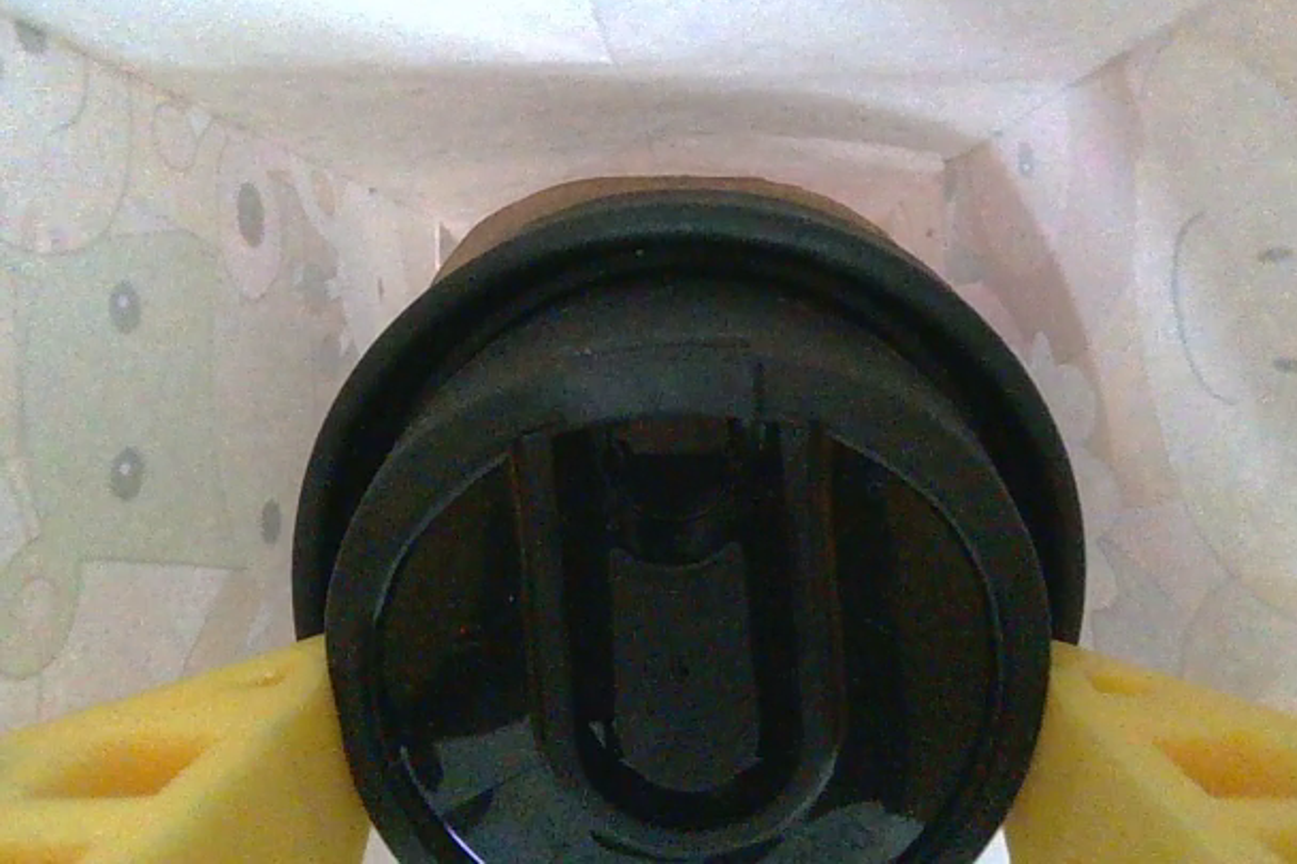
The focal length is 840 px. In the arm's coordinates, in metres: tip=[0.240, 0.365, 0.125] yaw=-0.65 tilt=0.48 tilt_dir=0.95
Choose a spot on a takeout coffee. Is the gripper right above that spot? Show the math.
Takeout coffee: at (692, 609)
Where the gripper would land: (686, 678)
Error right in the picture ≈ 0.001 m
Error up in the picture ≈ 0.012 m
Picture right, in the arm's axes = (cos(yaw), sin(yaw)) = (cos(-0.65), sin(-0.65)) = (0.796, -0.605)
Picture up, in the arm's axes = (-sin(yaw), cos(yaw)) = (0.605, 0.796)
Move = error right × picture right + error up × picture up = 0.001 × (0.796, -0.605) + 0.012 × (0.605, 0.796) = (0.008, 0.009) m
Goal = tip + move = (0.240, 0.365) + (0.008, 0.009) = (0.248, 0.374) m
Distance to move = √(0.008² + 0.009²) = 0.012 m
Lined up (within 0.02 m)? 0.012 < 0.02, so yes
